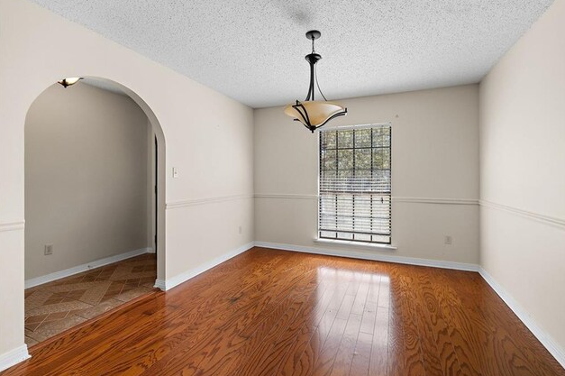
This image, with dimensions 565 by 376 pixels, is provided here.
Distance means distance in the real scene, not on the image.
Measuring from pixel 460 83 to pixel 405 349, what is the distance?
3.42m

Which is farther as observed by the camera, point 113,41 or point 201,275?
point 201,275

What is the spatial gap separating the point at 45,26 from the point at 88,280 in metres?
2.81

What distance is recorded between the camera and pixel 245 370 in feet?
6.22

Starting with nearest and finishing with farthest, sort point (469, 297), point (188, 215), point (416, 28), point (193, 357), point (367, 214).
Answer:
1. point (193, 357)
2. point (416, 28)
3. point (469, 297)
4. point (188, 215)
5. point (367, 214)

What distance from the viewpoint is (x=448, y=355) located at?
80.2 inches

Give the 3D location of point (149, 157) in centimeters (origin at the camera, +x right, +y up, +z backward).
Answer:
(-232, 53, -493)

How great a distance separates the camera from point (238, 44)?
8.89ft

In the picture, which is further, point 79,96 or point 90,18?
point 79,96

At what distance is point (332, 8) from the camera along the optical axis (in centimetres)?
213

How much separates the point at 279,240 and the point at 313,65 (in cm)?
328

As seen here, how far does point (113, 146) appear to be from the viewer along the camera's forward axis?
173 inches

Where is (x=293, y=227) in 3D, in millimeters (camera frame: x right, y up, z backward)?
(193, -701, -5010)

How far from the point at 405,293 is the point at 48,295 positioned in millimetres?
3901

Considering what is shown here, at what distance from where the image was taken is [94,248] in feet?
13.4

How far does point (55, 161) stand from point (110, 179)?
0.79 meters

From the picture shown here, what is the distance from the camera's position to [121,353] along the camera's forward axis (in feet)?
6.83

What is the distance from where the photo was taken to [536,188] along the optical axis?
2.32 m

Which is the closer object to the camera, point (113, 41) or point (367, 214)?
point (113, 41)

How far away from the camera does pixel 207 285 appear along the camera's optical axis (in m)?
3.40

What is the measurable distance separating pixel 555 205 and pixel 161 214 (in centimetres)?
363

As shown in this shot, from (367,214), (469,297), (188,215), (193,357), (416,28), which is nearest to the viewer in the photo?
(193,357)

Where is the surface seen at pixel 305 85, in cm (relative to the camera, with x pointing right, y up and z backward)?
(32, 140, -385)
